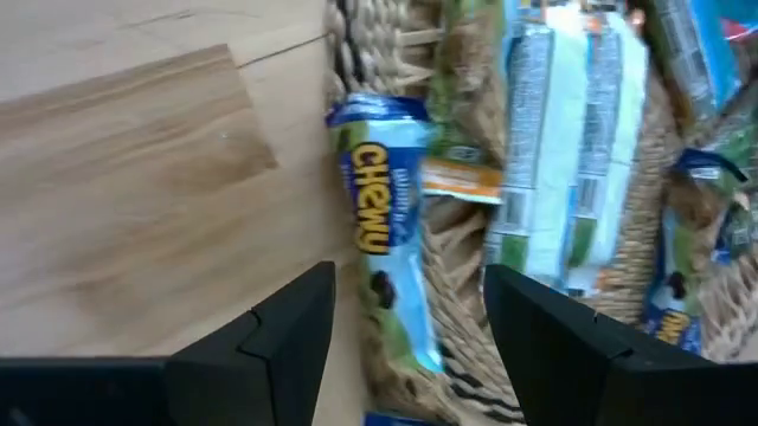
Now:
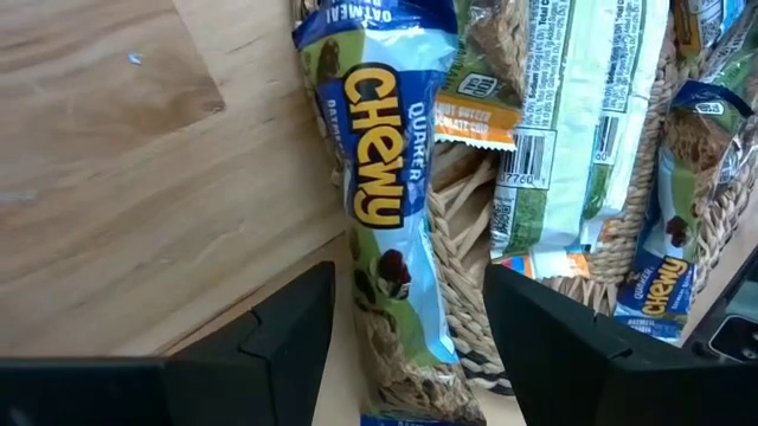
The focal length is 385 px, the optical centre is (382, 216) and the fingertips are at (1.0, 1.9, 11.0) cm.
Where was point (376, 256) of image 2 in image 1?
[369, 274]
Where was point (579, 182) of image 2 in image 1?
[557, 232]
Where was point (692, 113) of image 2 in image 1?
[687, 177]
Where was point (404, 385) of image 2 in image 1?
[390, 380]
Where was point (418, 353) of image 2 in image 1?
[403, 356]
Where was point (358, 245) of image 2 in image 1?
[359, 268]
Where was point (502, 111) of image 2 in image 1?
[486, 173]
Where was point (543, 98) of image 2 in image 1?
[523, 163]
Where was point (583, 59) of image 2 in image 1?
[558, 133]
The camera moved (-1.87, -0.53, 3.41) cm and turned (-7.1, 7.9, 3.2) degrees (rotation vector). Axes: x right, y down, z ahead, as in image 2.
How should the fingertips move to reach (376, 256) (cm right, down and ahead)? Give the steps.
Match in image 1: (369, 274)
Lens distortion: small
With the camera's turn undone = (369, 274) rotated by (7.1, -7.9, -3.2) degrees = (318, 228)
Disparity in x = 318 - 376 = -58 px
Pixels from centre = 318 - 382 = -64 px
Depth = (focal length * move right - pixels from centre * move ahead) / disparity = (385 * (-1.87) - (-64) * 3.41) / (-58) = (-719.95 - (-218.24)) / (-58) = -501.71 / (-58) = 8.7 cm
Right of the camera = (x - centre x) * depth / focal length = (376 - 382) * 8.7 / 385 = -0.1 cm
Down from the camera = (y - centre y) * depth / focal length = (256 - 216) * 8.7 / 385 = 0.9 cm
From the fingertips = (right, down, depth) - fingertips = (-0.1, 0.9, 8.7) - (1.0, 1.9, 11.0) = (-1.1, -1.0, -2.3) cm
Between the fingers? maybe
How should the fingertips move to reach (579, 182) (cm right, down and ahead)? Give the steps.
Match in image 1: (557, 232)
Lens distortion: small
With the camera's turn undone = (557, 232) rotated by (7.1, -7.9, -3.2) degrees = (496, 177)
Disparity in x = 496 - 579 = -83 px
Pixels from centre = 496 - 382 = 114 px
Depth = (focal length * move right - pixels from centre * move ahead) / disparity = (385 * (-1.87) - 114 * 3.41) / (-83) = (-719.95 - 388.74) / (-83) = -1108.69 / (-83) = 13.4 cm
Right of the camera = (x - centre x) * depth / focal length = (579 - 382) * 13.4 / 385 = 6.9 cm
Down from the camera = (y - centre y) * depth / focal length = (182 - 216) * 13.4 / 385 = -1.2 cm
From the fingertips = (right, down, depth) - fingertips = (6.9, -1.2, 13.4) - (1.0, 1.9, 11.0) = (5.9, -3.1, 2.4) cm
Between the fingers? no
